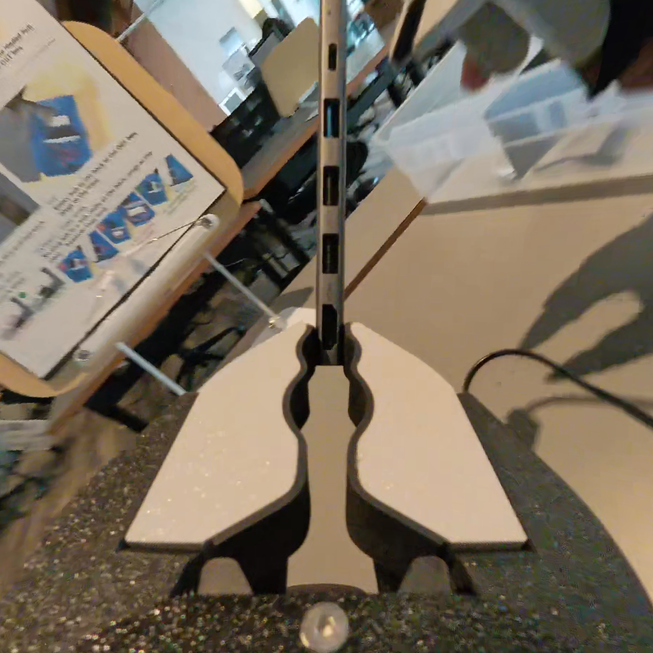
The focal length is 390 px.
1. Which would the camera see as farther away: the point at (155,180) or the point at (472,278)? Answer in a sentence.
It would be the point at (155,180).
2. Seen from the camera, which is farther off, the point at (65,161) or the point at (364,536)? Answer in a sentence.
The point at (65,161) is further.
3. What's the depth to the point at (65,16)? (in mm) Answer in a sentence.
Its depth is about 5205 millimetres.
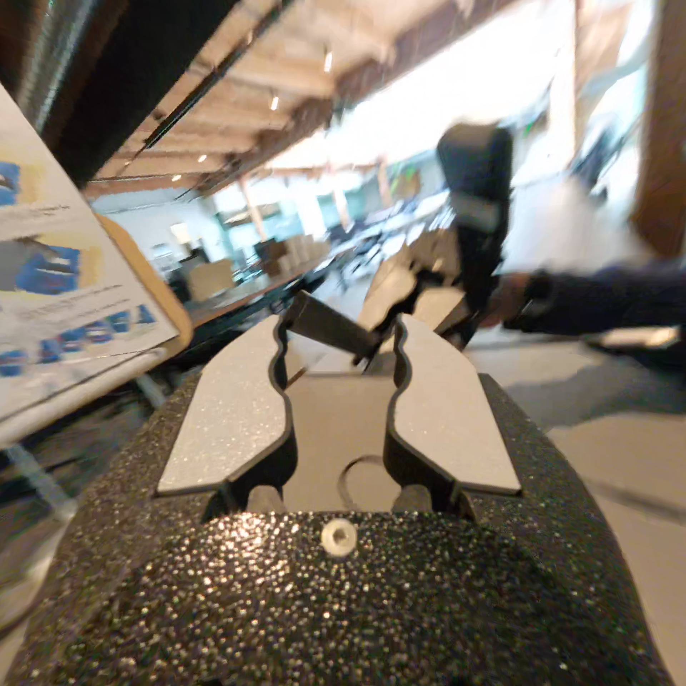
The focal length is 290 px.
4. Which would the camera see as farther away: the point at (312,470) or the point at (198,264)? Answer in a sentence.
It would be the point at (198,264).
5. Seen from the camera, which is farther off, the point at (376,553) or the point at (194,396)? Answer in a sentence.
The point at (194,396) is further.
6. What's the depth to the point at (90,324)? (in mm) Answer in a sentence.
Its depth is about 386 millimetres.
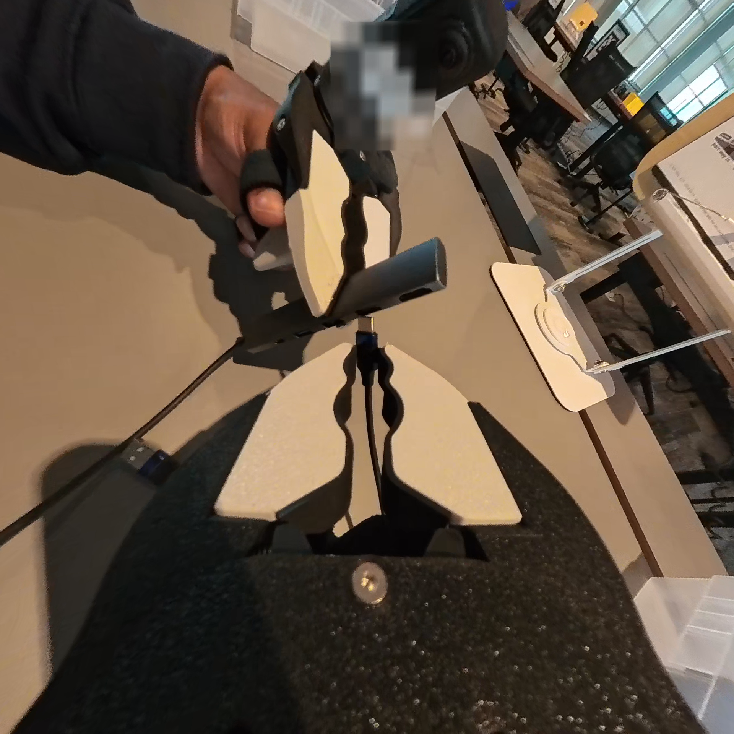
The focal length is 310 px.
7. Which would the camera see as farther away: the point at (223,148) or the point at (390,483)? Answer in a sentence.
It would be the point at (223,148).
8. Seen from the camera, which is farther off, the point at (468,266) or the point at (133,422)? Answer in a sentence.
The point at (468,266) is further.
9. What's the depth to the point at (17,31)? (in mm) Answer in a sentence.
Its depth is about 149 millimetres.
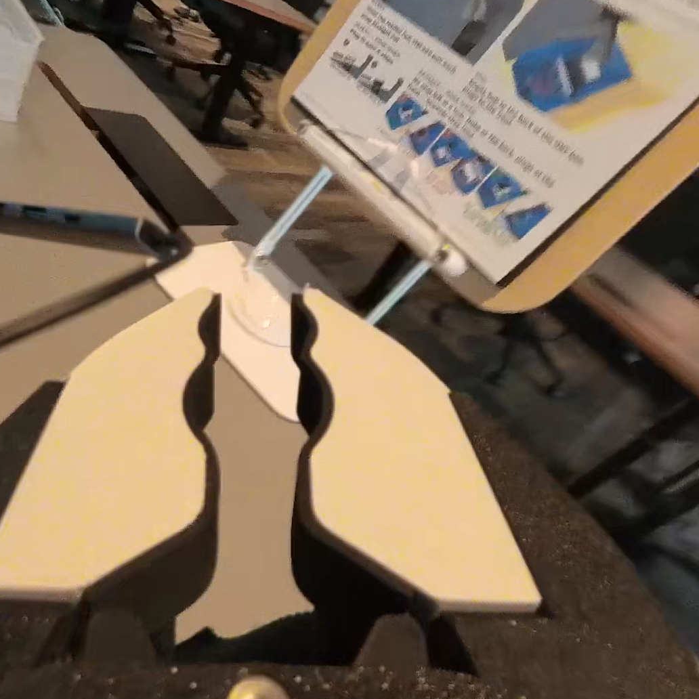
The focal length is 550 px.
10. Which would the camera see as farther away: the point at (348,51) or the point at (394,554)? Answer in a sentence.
It would be the point at (348,51).
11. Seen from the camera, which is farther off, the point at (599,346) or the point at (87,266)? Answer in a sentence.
The point at (599,346) is further.
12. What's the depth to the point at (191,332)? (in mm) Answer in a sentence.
Its depth is about 105 millimetres.
